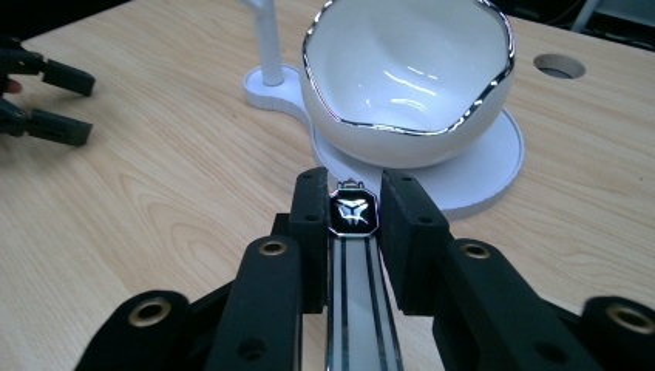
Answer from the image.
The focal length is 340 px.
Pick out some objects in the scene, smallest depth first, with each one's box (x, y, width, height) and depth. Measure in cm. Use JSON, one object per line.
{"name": "white plastic stand", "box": [244, 36, 280, 185], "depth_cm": 23.6}
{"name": "white ceramic bowl", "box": [301, 0, 213, 168], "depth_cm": 26.9}

